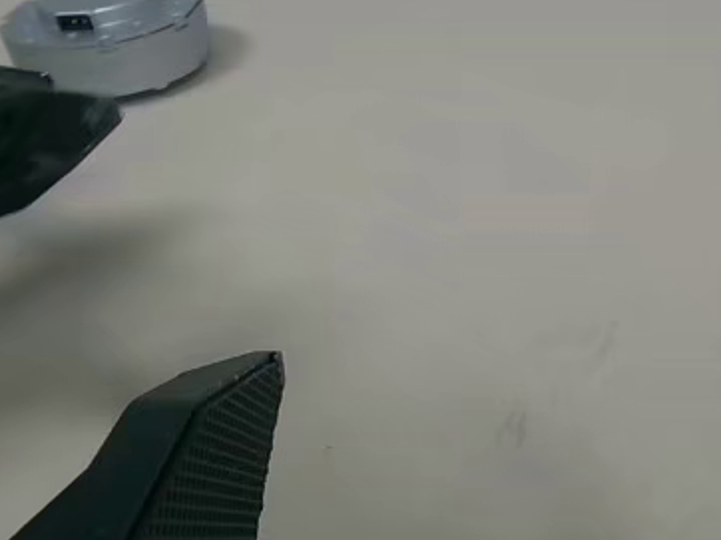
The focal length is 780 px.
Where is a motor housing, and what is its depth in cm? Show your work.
Location: (104, 44)
Edges: (0, 33), (210, 33)
Size in pixels = 210 - 0 = 210 px
True size ≈ 8.2 cm
Depth = focal length * true size / size in pixels = 780 * 8.2 / 210 = 30.5 cm
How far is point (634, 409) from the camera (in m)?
0.186
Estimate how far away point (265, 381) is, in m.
0.098
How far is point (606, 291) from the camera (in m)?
0.222
